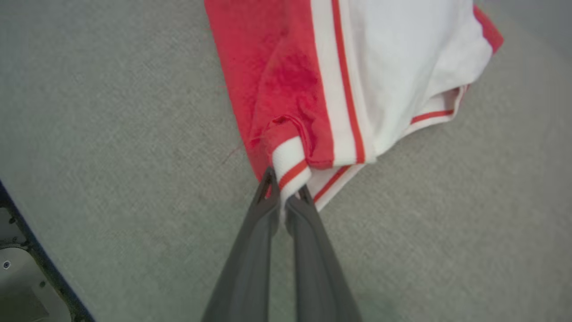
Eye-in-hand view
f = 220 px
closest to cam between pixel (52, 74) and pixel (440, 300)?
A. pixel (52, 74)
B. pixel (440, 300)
B

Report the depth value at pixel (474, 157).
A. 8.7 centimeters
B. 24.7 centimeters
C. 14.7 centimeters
C

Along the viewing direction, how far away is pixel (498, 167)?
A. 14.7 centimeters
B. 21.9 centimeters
A

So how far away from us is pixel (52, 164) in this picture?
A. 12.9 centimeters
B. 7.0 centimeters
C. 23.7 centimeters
A

